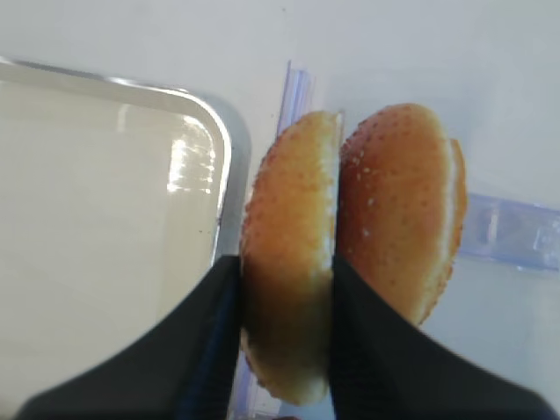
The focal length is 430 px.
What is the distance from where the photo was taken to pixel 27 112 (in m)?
0.228

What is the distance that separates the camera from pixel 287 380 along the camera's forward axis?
11.3cm

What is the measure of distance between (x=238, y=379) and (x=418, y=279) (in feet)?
0.489

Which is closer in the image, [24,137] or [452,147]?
[452,147]

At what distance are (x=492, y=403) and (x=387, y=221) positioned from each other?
3.59 inches

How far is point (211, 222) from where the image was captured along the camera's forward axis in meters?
0.235

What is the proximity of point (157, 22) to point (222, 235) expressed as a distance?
0.116 m

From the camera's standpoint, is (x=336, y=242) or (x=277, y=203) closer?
(x=277, y=203)

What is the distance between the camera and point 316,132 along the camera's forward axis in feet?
0.397

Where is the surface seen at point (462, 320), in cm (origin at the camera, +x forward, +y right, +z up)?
(24.2, 10.2, -6.1)

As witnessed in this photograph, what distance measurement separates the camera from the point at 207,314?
8.7cm

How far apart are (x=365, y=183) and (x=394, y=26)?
11.0 centimetres

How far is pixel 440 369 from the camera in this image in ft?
0.218

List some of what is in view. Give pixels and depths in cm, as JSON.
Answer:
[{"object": "white rimmed tray", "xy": [222, 148], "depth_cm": 22.6}]

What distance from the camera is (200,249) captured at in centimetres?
23.8

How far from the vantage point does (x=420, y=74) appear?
0.723 ft

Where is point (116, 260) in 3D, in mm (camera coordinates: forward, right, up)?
(240, -90, -28)
